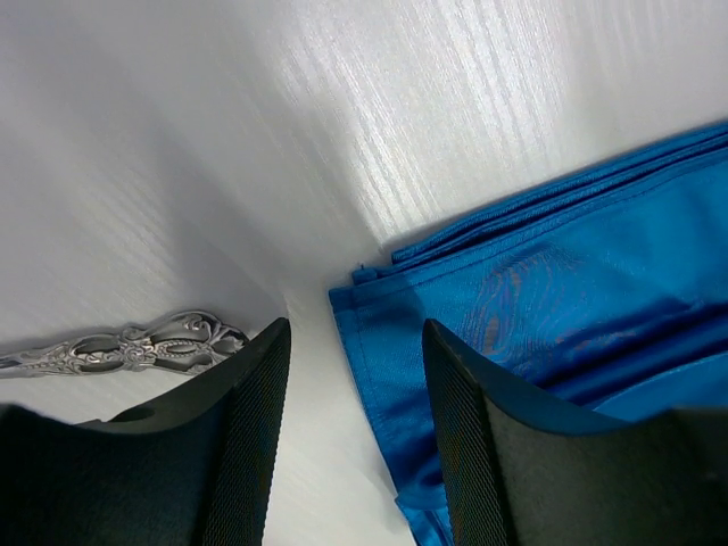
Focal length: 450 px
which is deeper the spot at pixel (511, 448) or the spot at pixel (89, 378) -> The spot at pixel (89, 378).
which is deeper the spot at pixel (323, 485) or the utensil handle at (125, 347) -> The spot at pixel (323, 485).
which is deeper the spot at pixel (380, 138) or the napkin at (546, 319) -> The napkin at (546, 319).
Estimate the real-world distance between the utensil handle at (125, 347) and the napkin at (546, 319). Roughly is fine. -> About 0.15 m.
